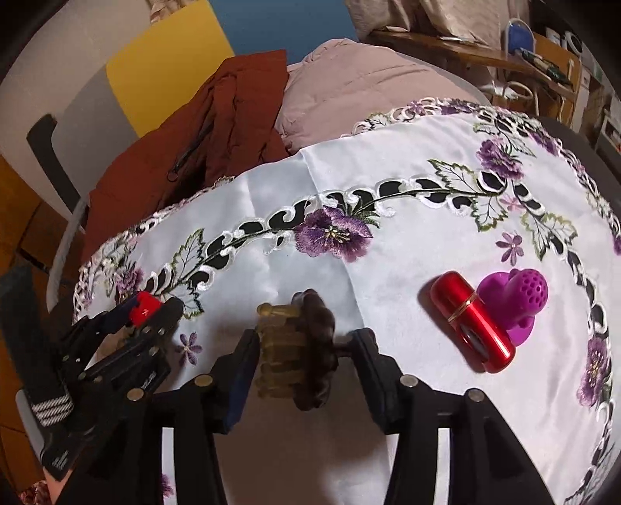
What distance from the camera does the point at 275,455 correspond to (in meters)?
0.118

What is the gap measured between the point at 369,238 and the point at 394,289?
0.044 metres

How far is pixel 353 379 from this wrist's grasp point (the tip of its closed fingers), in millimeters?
41

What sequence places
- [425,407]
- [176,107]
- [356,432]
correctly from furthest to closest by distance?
[176,107] → [356,432] → [425,407]

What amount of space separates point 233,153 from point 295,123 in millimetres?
124

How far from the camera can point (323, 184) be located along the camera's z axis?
20.7 cm

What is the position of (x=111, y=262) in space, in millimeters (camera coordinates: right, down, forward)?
(-272, -12, 254)

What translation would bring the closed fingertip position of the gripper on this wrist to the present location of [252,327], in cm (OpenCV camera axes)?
(-3.9, 0.3, 3.4)

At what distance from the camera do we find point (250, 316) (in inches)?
6.61

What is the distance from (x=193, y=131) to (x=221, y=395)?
52.0 cm

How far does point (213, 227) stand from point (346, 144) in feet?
0.542

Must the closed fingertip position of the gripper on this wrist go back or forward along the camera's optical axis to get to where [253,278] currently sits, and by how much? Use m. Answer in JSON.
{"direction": "forward", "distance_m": 0.052}

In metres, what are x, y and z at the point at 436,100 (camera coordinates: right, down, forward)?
(0.206, -0.270, 0.260)

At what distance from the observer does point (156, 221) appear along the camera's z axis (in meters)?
0.271

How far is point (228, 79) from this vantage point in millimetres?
341

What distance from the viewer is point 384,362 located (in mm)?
89

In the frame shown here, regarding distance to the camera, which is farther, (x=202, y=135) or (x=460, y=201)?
(x=202, y=135)

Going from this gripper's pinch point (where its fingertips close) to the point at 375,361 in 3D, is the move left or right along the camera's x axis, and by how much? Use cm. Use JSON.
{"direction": "right", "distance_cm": 2.7}

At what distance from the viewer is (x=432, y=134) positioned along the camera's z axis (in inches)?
8.32

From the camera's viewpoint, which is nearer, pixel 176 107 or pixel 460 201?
pixel 460 201

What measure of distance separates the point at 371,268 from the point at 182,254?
17.8 centimetres

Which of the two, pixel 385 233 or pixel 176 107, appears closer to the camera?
pixel 385 233

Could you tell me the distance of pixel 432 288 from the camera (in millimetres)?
134

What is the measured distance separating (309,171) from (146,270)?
0.668 feet

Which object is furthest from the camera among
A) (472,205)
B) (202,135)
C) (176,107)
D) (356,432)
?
(176,107)

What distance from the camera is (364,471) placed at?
10.2cm

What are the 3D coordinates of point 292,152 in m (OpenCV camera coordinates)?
(-0.022, -0.204, 0.372)
